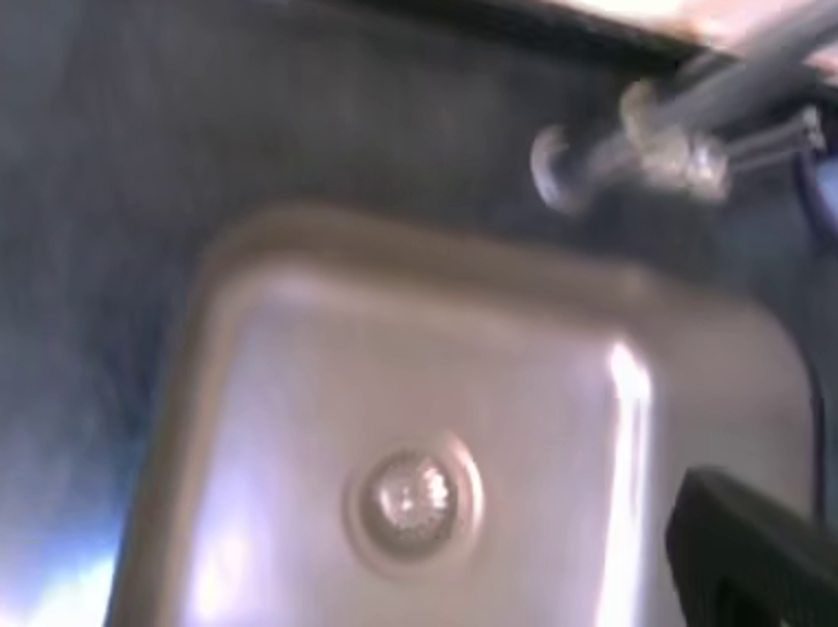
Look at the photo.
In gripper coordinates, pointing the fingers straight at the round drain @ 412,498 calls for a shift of 5cm right and 26cm down.
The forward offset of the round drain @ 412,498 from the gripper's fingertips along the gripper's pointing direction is 22cm.
